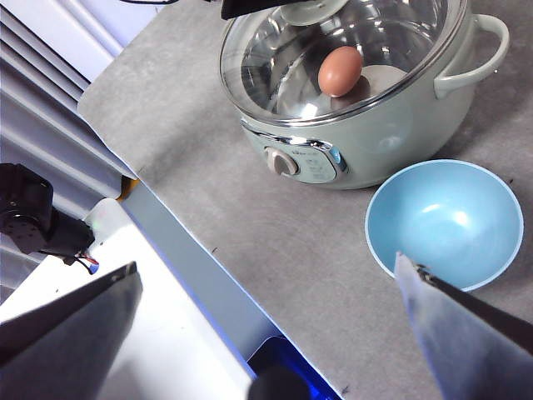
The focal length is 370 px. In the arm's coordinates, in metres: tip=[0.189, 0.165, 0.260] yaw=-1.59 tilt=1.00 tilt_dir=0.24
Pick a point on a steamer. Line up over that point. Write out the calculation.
Steamer: pixel (366, 134)
Where the gripper would land: (377, 374)
Gap right in the image ~ 0.033 m, after correcting for the viewing angle (in raw pixels, the point is left of the landing spot)
Gap up in the image ~ 0.169 m
Image right, in the arm's axes = (cos(yaw), sin(yaw)) = (cos(-1.59), sin(-1.59)) = (-0.019, -1.000)
Image up, in the arm's axes = (-sin(yaw), cos(yaw)) = (1.000, -0.019)
Move = gap right * image right + gap up * image up = 0.033 * (-0.019, -1.000) + 0.169 * (1.000, -0.019) = (0.168, -0.036) m
New position = tip + move = (0.189, 0.165) + (0.168, -0.036) = (0.357, 0.129) m
Length of the move = sqrt(0.168**2 + (-0.036)**2) = 0.172 m
Lined up already (within 0.02 m)? 0.172 >= 0.02, so no
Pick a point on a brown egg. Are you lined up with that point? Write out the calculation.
Brown egg: pixel (341, 70)
Where the gripper would land: (377, 374)
Gap right in the image ~ 0.018 m, after correcting for the viewing angle (in raw pixels, the point is left of the landing spot)
Gap up in the image ~ 0.277 m
Image right, in the arm's axes = (cos(yaw), sin(yaw)) = (cos(-1.59), sin(-1.59)) = (-0.019, -1.000)
Image up, in the arm's axes = (-sin(yaw), cos(yaw)) = (1.000, -0.019)
Move = gap right * image right + gap up * image up = 0.018 * (-0.019, -1.000) + 0.277 * (1.000, -0.019) = (0.277, -0.023) m
New position = tip + move = (0.189, 0.165) + (0.277, -0.023) = (0.466, 0.142) m
Length of the move = sqrt(0.277**2 + (-0.023)**2) = 0.278 m
Lined up (within 0.02 m)? 0.278 >= 0.02, so no
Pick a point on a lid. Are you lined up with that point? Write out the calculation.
Lid: pixel (275, 58)
Where the gripper would land: (377, 374)
Gap right in the image ~ -0.057 m
Gap up in the image ~ 0.335 m
Image right, in the arm's axes = (cos(yaw), sin(yaw)) = (cos(-1.59), sin(-1.59)) = (-0.019, -1.000)
Image up, in the arm's axes = (-sin(yaw), cos(yaw)) = (1.000, -0.019)
Move = gap right * image right + gap up * image up = -0.057 * (-0.019, -1.000) + 0.335 * (1.000, -0.019) = (0.336, 0.051) m
New position = tip + move = (0.189, 0.165) + (0.336, 0.051) = (0.525, 0.216) m
Length of the move = sqrt(0.336**2 + 0.051**2) = 0.340 m
Lined up (within 0.02 m)? 0.340 >= 0.02, so no
